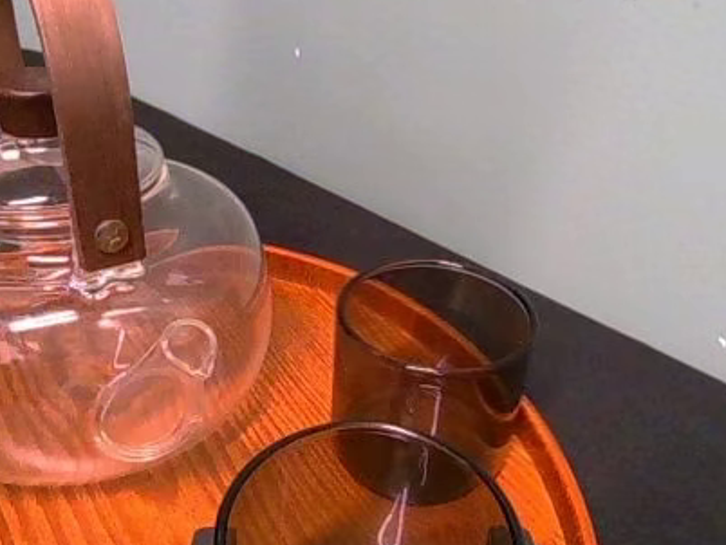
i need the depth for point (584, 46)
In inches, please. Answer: 13.0 in
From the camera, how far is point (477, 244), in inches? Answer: 16.0 in
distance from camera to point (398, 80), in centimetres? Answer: 41.2 cm
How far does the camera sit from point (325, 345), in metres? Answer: 0.316 m
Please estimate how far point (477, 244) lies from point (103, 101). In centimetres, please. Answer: 26.2 cm
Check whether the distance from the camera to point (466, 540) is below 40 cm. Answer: Yes
